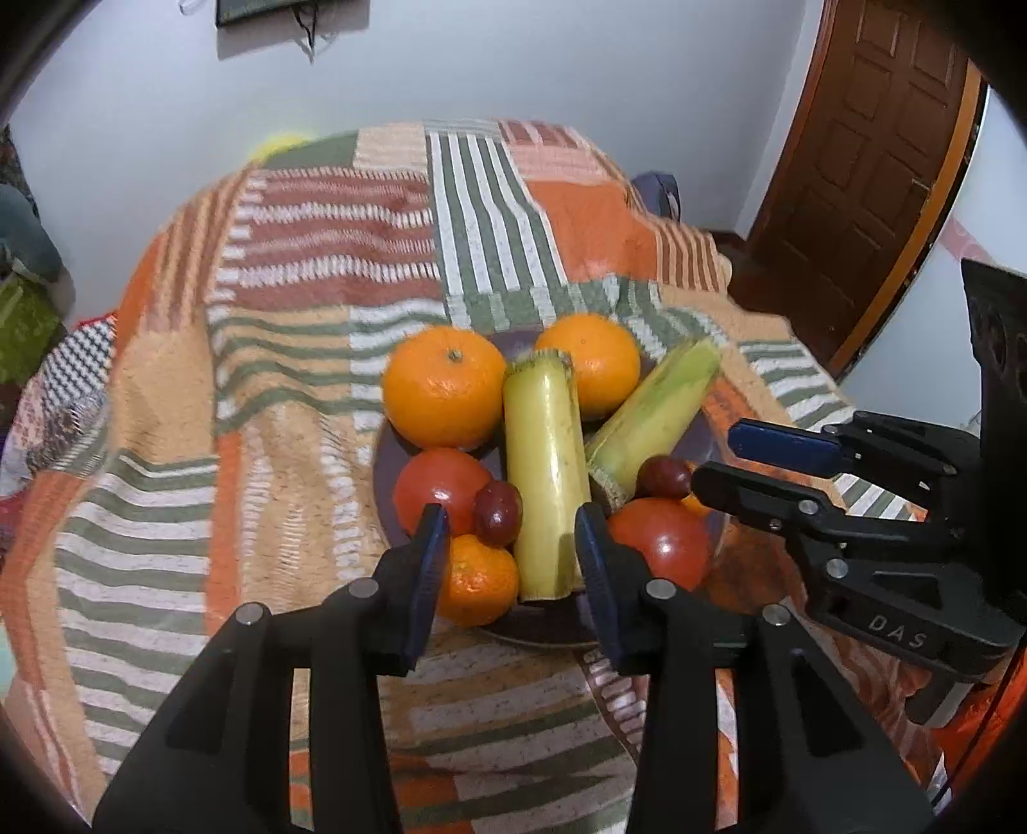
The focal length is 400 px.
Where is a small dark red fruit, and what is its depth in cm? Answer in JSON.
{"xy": [497, 502], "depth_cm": 14.6}
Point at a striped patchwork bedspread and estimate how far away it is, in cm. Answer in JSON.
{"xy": [190, 450], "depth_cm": 19.8}
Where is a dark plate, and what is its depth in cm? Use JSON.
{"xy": [561, 623], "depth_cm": 15.1}
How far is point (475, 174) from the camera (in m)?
0.381
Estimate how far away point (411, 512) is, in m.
0.155
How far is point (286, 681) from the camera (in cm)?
5.7
